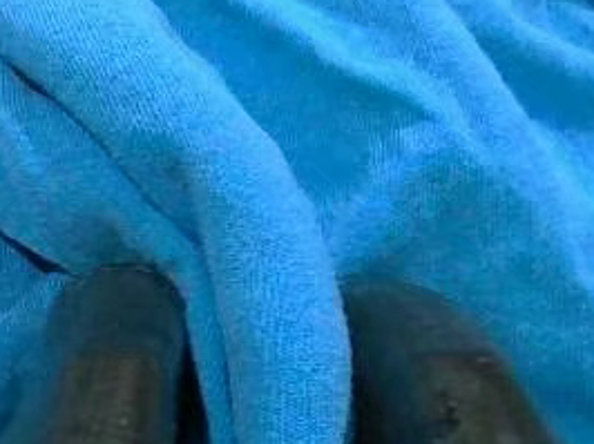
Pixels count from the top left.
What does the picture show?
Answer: A close-up of a rumpled blue cloth, with a thick fold of it running between two dark gripper fingers at the bottom.
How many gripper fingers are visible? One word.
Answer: Two
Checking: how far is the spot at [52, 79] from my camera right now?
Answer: The distance between the lens and the spot at [52, 79] is 10.0 cm.
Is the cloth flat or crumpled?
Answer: Crumpled, with raised folds
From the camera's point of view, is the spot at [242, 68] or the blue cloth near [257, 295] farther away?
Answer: Measured from the camera, the farther of the blue cloth near [257, 295] and the spot at [242, 68] is the spot at [242, 68].
